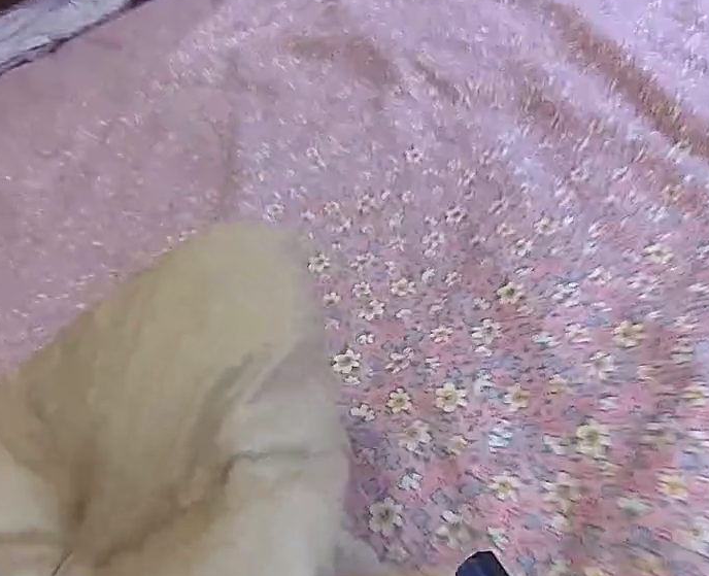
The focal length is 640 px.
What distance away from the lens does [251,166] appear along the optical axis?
388mm

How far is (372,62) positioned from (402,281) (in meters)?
0.27

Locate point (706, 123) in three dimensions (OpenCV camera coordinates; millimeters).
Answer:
(194, -95, 301)

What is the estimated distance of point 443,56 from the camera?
45.2 centimetres

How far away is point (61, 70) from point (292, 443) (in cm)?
88.2

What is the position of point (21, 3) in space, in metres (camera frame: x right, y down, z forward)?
(-0.769, -0.749, 1.318)

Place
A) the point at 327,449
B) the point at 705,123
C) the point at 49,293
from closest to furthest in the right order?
the point at 327,449
the point at 705,123
the point at 49,293

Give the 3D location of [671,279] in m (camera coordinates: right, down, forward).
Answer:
(0.122, -0.008, 0.223)

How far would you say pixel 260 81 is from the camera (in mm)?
506

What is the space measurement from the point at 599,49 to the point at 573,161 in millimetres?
165

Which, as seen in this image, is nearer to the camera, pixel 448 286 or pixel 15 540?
pixel 15 540

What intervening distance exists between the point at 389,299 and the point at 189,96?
0.36 m

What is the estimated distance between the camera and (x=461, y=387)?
0.689 feet

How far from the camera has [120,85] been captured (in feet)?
2.14

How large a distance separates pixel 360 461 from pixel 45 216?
353mm

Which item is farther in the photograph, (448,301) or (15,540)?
(448,301)

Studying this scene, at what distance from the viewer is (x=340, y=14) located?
0.60 metres

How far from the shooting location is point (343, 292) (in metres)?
0.27

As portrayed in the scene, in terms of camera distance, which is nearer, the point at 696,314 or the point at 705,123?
the point at 696,314

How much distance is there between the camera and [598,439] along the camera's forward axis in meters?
0.18

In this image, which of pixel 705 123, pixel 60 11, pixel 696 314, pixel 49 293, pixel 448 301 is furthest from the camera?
pixel 60 11

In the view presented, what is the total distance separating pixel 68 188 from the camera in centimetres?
46.5

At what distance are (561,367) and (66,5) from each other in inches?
52.50
